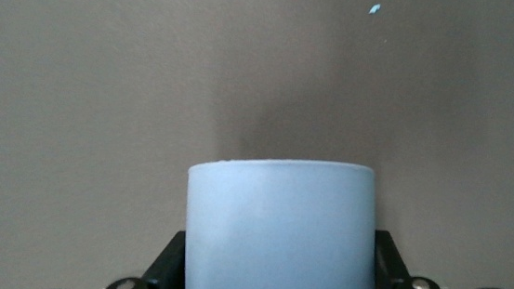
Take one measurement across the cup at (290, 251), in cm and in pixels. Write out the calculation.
Physical size: about 6.8 cm
Edge pixels: (186, 251), (373, 251)
Size in pixels = 373 - 186 = 187 px
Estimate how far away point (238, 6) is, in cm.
22.0
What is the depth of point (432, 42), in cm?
22.0
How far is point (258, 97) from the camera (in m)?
0.216
